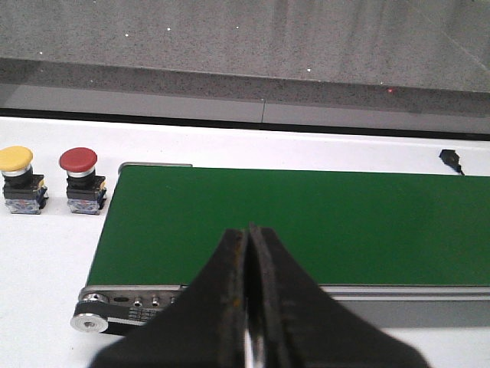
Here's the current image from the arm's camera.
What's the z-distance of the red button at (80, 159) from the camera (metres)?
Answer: Roughly 0.410 metres
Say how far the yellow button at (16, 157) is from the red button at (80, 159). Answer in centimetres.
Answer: Roughly 6.5 centimetres
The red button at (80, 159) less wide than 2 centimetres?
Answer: No
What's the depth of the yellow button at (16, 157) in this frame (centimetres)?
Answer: Roughly 40.1 centimetres
